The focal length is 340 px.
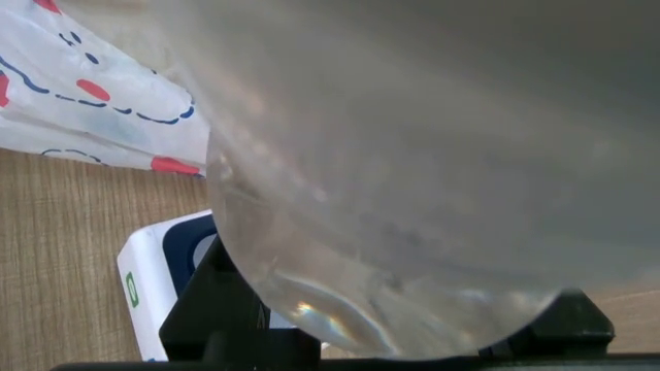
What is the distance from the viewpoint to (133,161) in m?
0.200

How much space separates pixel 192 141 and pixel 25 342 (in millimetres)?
127

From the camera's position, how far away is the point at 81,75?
0.524 ft

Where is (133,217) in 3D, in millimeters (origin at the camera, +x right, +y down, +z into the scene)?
(-124, 21, 213)

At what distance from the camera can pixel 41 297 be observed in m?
0.174

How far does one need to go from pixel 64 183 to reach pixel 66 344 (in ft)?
0.295

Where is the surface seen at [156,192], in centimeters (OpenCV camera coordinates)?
(-11.6, 0.5, 22.6)

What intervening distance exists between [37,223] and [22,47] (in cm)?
9.2

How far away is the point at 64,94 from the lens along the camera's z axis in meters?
0.165

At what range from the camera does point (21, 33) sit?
0.148 m

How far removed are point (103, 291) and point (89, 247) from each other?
2.7cm

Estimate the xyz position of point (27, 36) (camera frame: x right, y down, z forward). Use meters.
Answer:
(-0.133, -0.066, 0.148)

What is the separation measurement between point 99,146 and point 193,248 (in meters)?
0.080

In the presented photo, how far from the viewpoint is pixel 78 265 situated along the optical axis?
18.8 centimetres

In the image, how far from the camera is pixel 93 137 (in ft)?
0.603

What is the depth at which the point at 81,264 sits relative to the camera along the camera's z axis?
189 mm

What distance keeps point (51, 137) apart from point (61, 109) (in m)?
0.022

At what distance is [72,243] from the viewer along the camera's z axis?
190mm
